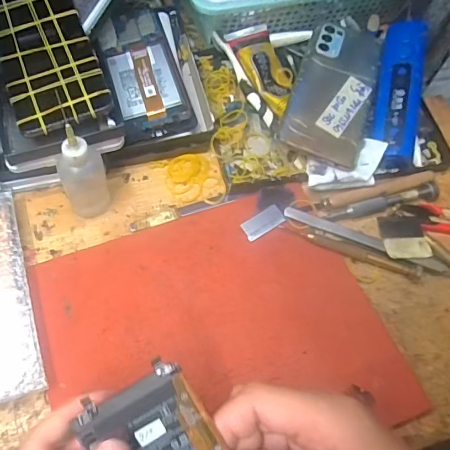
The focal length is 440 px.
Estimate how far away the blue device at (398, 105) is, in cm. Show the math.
Opposite edges: (409, 20), (389, 172)
Real size: about 13.9 cm
Size in pixels = sqrt((409 - 389)^2 + (172 - 20)^2) = 153 px
Depth = focal length * real size / size in pixels = 440 * 13.9 / 153 = 40.0 cm
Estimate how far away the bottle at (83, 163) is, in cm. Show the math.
Opposite edges: (66, 121), (97, 215)
Real size: about 7.8 cm
Size in pixels = sqrt((97 - 66)^2 + (215 - 121)^2) = 99 px
Depth = focal length * real size / size in pixels = 440 * 7.8 / 99 = 34.7 cm
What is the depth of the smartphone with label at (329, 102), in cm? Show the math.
Opposite edges: (353, 19), (309, 154)
Real size: about 13.3 cm
Size in pixels = sqrt((353 - 309)^2 + (154 - 19)^2) = 142 px
Depth = focal length * real size / size in pixels = 440 * 13.3 / 142 = 41.2 cm
